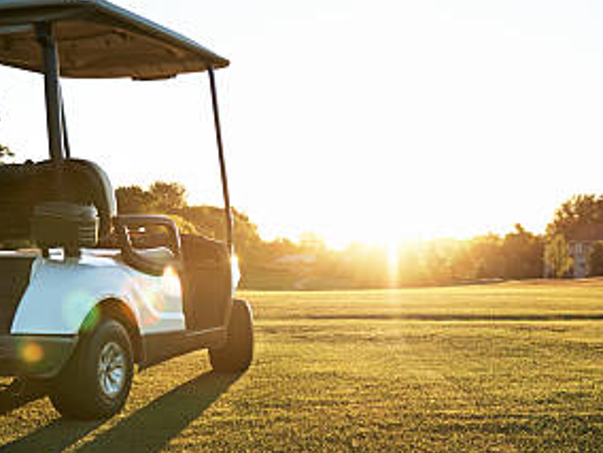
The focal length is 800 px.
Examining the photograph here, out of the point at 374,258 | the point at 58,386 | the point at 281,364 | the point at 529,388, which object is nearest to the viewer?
the point at 58,386

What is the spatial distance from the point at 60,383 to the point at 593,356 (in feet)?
22.8

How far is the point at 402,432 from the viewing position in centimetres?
525

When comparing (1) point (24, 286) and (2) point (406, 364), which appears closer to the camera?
(1) point (24, 286)

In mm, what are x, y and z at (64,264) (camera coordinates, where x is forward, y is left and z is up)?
(5562, 1645, -264)

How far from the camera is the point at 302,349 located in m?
10.6

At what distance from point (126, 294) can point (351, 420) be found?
1868mm

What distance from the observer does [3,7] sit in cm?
538

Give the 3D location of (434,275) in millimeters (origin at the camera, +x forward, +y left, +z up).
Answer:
(66690, -11078, -4059)

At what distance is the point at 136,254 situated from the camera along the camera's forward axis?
633cm

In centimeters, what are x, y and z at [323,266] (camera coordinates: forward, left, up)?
(7114, -199, -357)

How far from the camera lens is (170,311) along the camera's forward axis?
6.56m

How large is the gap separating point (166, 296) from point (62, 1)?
96.5 inches

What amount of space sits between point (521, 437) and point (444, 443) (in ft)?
1.82

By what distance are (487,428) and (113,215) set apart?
117 inches

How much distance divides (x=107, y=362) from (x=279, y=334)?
7325 mm

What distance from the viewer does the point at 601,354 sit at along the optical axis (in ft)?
33.5

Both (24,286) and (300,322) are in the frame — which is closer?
(24,286)

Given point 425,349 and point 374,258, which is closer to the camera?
point 425,349

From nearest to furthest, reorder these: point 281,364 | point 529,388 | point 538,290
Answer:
point 529,388, point 281,364, point 538,290

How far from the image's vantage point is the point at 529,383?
743 cm

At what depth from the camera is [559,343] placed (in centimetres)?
1149

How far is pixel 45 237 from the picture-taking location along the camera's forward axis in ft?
17.0
